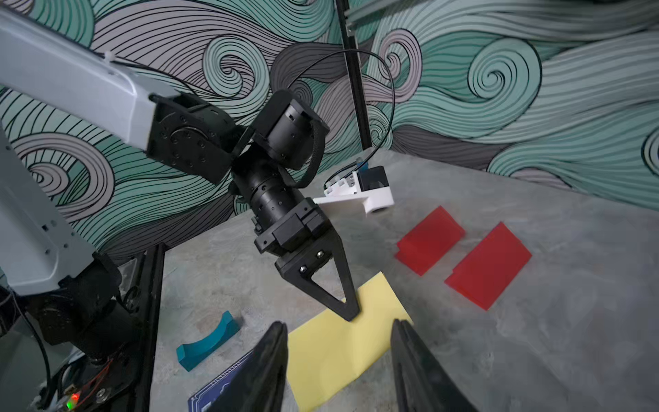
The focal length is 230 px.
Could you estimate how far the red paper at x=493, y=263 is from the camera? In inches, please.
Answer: 12.4 inches
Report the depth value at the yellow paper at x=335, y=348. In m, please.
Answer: 0.204 meters
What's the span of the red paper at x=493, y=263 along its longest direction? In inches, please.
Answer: 4.5 inches
